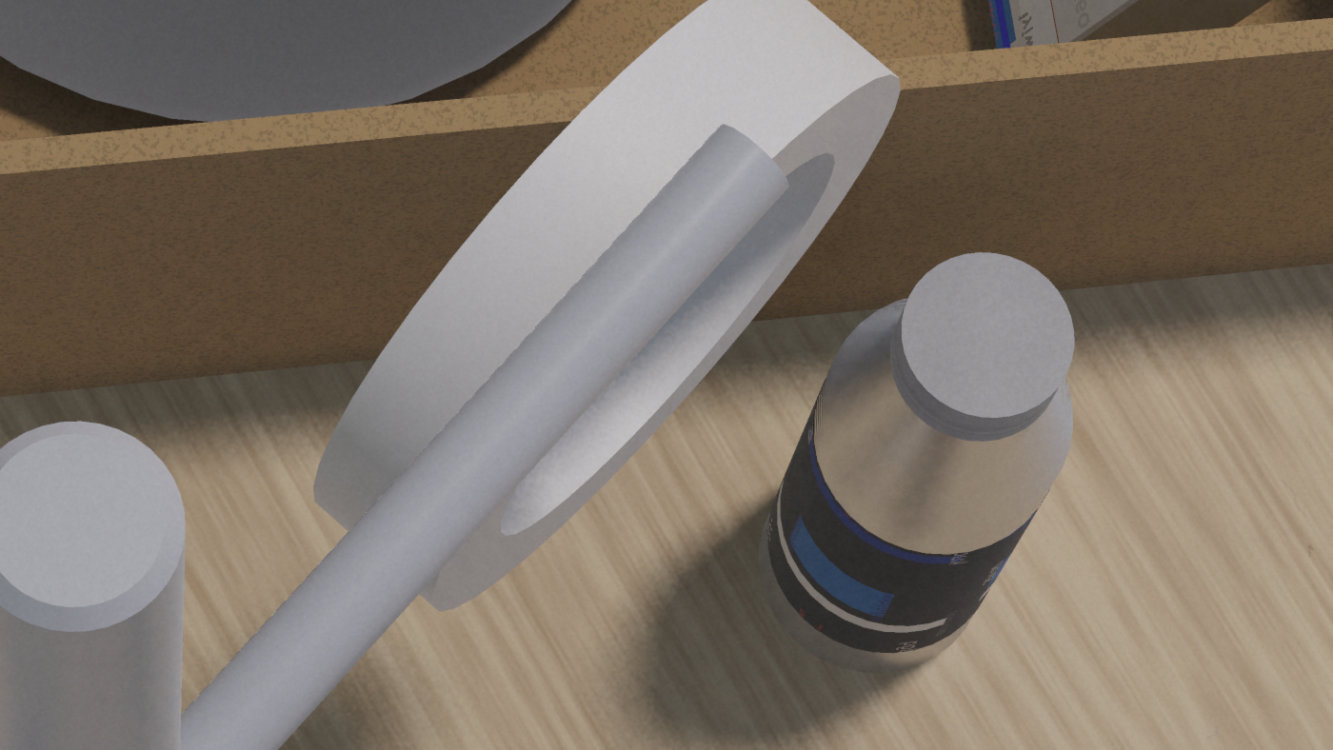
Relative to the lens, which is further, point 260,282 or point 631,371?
point 260,282

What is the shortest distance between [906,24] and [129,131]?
0.687 ft

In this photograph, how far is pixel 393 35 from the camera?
36.95 inches

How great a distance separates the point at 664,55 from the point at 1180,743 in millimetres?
300

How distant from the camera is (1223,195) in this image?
91.1 centimetres

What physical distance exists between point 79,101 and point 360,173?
12.6cm

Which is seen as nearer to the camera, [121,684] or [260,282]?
[121,684]

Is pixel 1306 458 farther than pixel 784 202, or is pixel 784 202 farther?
pixel 1306 458

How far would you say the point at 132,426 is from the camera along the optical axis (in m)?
0.92

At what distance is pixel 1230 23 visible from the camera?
3.054 feet

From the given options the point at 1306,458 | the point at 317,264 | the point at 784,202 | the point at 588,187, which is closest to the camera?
the point at 588,187

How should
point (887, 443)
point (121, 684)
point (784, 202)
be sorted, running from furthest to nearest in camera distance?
point (887, 443), point (784, 202), point (121, 684)

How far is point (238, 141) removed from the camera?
81.6 cm

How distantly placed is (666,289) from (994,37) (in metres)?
0.34

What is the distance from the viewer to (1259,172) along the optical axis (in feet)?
2.96

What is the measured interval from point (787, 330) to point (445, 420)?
284mm

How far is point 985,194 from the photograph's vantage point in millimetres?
891

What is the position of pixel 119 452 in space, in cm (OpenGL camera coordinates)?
(-5.5, -0.8, -47.4)

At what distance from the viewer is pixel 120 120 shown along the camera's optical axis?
0.94 metres

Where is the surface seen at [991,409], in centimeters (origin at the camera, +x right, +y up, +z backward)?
(5.5, -0.6, -79.7)

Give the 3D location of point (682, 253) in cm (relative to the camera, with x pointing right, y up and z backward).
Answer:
(0.2, 1.7, -64.2)

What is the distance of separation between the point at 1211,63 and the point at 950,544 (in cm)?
9.8

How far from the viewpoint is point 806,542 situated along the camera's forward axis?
878 millimetres
